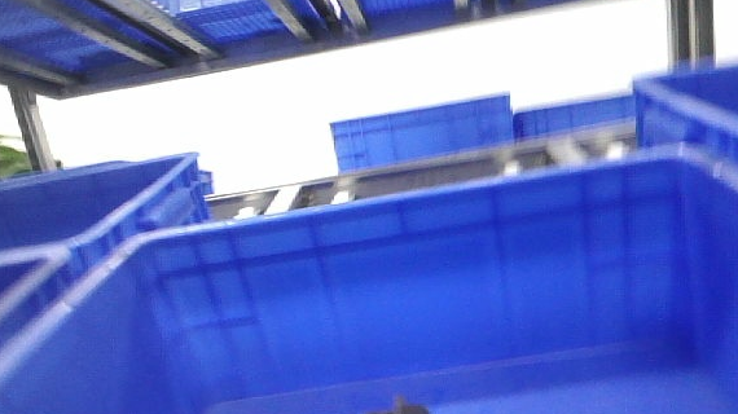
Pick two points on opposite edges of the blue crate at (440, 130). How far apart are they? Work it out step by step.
True span ~ 41.9 cm
Edges: (336, 147), (512, 118)
Span in pixels = sqrt((512 - 336)**2 + (147 - 118)**2) = 178 px
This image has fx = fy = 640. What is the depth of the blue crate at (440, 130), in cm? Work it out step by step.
Depth = focal length * true span / span in pixels = 640 * 41.9 / 178 = 150.7 cm
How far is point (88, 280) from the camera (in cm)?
43.8
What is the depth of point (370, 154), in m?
1.525
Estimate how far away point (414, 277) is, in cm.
50.1
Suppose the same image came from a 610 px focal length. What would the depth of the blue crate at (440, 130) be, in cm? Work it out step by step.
Depth = focal length * true span / span in pixels = 610 * 41.9 / 178 = 143.6 cm
